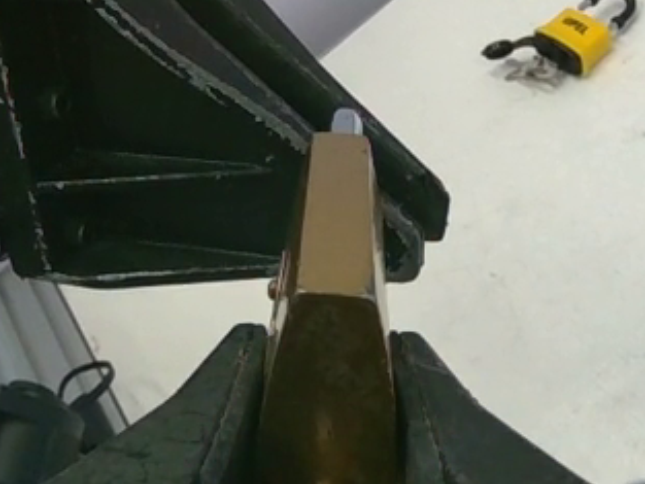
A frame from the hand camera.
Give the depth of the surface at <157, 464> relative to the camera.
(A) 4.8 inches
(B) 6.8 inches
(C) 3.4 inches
(C) 3.4 inches
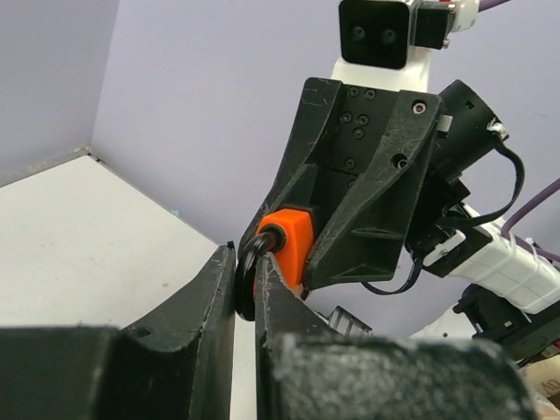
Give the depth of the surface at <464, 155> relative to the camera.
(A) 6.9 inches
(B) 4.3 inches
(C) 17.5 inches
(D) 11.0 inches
(D) 11.0 inches
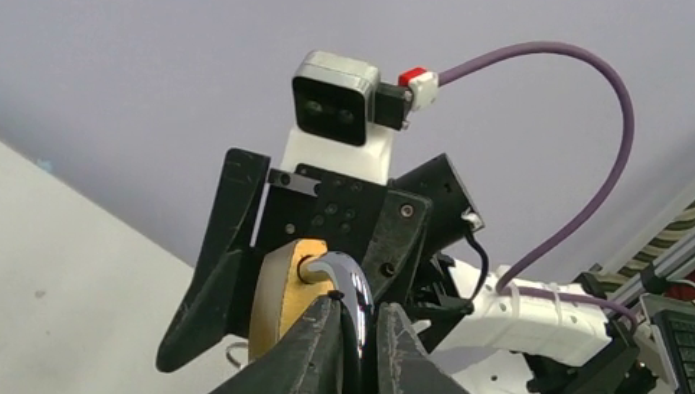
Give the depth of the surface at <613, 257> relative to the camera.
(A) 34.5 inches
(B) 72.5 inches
(A) 34.5 inches
